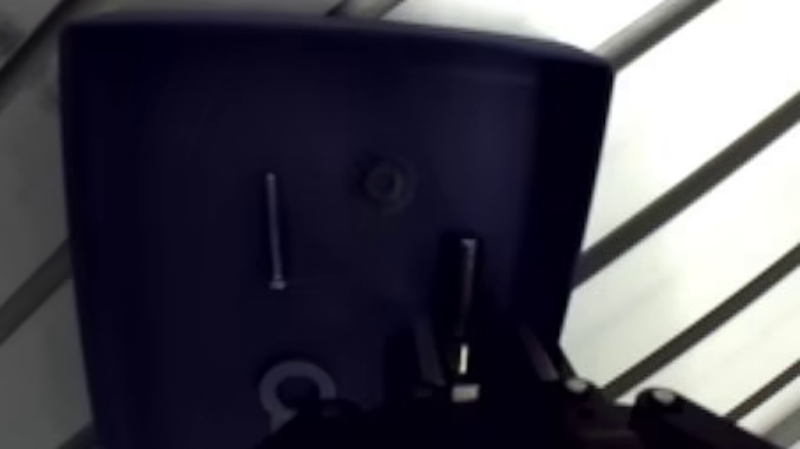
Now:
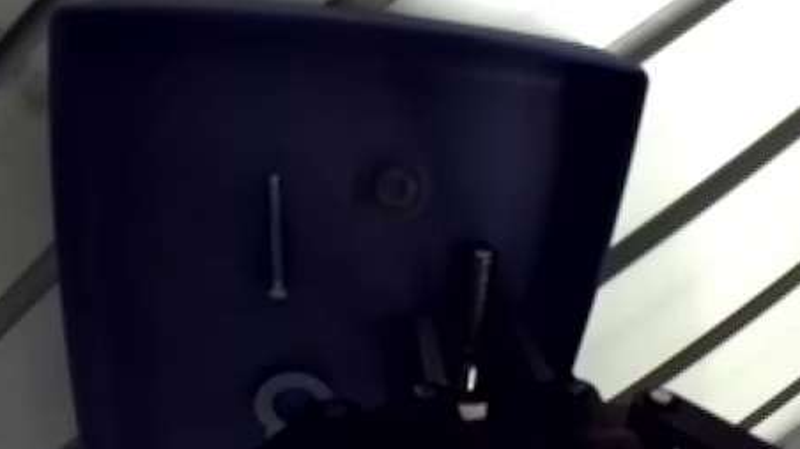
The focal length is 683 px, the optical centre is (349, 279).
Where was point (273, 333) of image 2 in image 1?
[279, 321]
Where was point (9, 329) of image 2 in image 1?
[27, 319]
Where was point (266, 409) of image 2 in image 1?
[271, 397]
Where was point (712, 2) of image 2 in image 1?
[693, 7]
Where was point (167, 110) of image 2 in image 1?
[180, 110]
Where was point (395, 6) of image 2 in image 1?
[393, 13]
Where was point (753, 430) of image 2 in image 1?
[740, 422]
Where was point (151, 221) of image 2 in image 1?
[164, 215]
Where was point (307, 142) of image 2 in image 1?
[311, 140]
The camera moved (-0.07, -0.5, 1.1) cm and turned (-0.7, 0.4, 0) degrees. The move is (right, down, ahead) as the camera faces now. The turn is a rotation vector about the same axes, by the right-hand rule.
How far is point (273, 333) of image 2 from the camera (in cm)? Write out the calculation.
Match in image 1: (279, 321)
Lens distortion: small
Corrected for the turn = (279, 321) rotated by (0.7, -0.4, 0) degrees = (274, 313)
Disparity in y = 313 − 333 = -20 px
Pixels from centre = 313 − 279 = 34 px
Depth = (focal length × move down − pixels from centre × move ahead) ÷ disparity = (683 × (-0.5) − 34 × 1.1) ÷ (-20) = (-341.5 − 37.4) ÷ (-20) = -378.9 ÷ (-20) = 18.9 cm
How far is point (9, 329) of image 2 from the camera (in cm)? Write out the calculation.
Match in image 1: (27, 319)
Lens distortion: too large to triangulate
Depth by eye ≈ 18.8 cm
